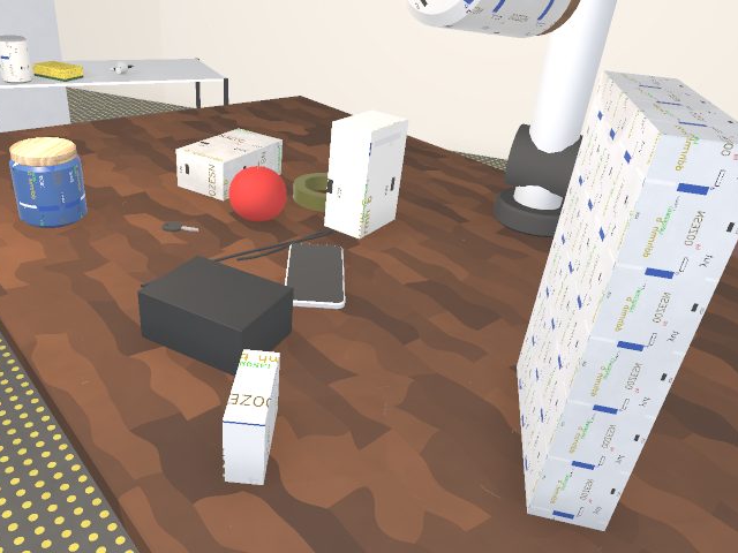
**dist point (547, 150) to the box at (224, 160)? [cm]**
47.2 cm.

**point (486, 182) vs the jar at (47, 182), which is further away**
Point (486, 182).

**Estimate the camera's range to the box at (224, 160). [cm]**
90.3 cm.

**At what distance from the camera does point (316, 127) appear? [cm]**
132.3 cm.

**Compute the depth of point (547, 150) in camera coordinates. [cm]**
88.7 cm.

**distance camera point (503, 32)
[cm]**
38.1 cm.

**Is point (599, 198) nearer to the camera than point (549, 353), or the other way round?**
Point (599, 198).

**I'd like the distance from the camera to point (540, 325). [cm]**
55.4 cm.

